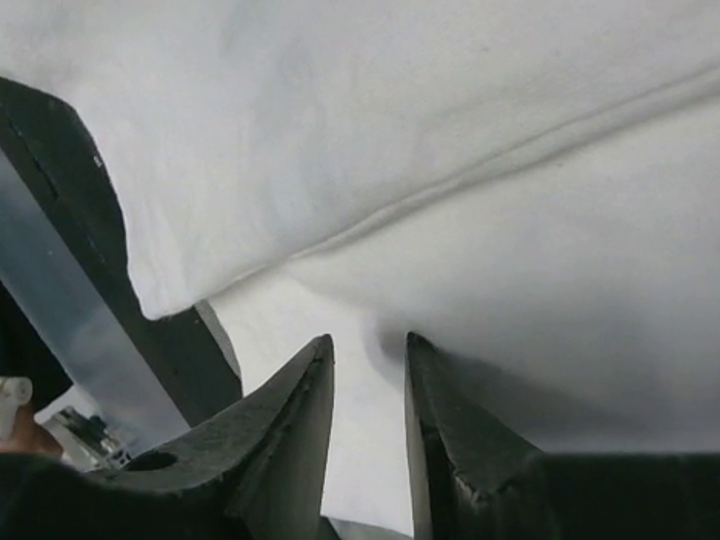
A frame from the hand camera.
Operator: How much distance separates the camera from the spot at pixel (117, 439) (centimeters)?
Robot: 71.0 cm.
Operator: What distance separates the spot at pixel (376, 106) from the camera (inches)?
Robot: 4.5 in.
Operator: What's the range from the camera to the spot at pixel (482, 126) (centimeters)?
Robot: 10.0 cm.
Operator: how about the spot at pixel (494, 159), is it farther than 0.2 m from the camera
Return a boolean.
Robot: False
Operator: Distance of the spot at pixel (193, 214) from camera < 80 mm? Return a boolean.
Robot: False
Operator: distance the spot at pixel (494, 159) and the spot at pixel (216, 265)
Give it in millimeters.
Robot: 107 mm.
